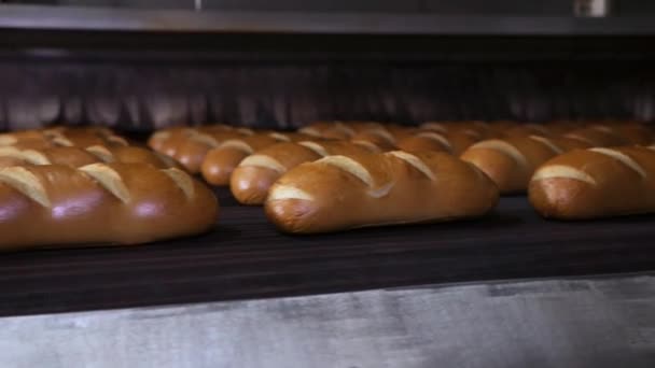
From the viewpoint of this photo, the golden brown loaf at (x=377, y=192) is 125 centimeters away.
The real-world length of the golden brown loaf at (x=377, y=192) comes to approximately 27 centimeters.
